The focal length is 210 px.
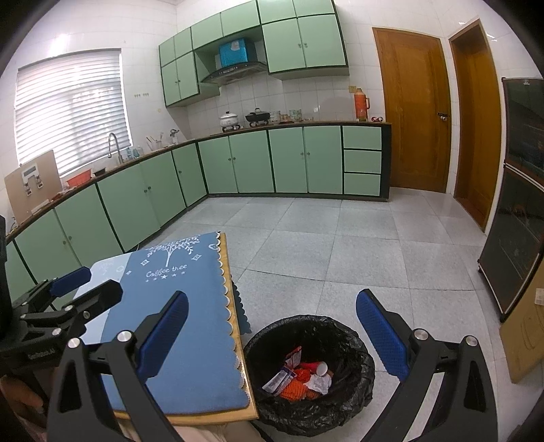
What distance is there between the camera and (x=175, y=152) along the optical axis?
196.6 cm

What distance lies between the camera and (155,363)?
70 millimetres

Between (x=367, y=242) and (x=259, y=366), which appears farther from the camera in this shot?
(x=367, y=242)

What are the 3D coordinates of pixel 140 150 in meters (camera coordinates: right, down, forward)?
(-1.588, -0.988, 2.013)

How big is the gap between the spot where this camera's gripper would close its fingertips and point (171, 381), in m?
0.290

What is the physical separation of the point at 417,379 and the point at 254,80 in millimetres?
2848

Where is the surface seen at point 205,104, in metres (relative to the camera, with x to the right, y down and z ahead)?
(-0.964, -1.823, 2.473)

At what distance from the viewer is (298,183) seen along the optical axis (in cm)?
209.0

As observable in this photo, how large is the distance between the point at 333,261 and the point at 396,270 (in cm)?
39.7

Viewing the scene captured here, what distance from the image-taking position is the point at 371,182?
1.799m

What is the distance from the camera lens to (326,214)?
1.767 meters

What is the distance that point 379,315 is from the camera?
89mm

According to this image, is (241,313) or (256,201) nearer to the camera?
(241,313)

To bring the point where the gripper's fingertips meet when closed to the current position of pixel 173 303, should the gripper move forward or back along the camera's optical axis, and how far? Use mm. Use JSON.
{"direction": "back", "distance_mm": 31}

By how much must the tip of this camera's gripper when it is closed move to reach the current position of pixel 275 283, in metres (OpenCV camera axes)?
(0.016, 0.251, 1.015)

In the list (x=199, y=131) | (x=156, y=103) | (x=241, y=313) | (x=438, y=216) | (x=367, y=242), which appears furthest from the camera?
(x=199, y=131)

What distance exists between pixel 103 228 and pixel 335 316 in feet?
5.817

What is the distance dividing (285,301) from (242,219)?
3.492 feet

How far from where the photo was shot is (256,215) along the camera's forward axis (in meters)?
1.956

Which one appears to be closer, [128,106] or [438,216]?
[438,216]

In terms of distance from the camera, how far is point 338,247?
1344mm

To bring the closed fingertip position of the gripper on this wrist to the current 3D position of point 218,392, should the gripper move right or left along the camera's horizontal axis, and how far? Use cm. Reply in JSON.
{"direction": "left", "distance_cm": 8.2}

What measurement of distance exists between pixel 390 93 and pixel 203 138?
2.216 meters

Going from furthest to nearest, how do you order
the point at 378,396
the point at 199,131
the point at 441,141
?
the point at 199,131 → the point at 441,141 → the point at 378,396

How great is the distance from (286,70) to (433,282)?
6.990 ft

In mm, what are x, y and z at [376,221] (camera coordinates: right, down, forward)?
(854, -86, 1560)

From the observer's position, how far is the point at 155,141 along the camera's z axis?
7.178 ft
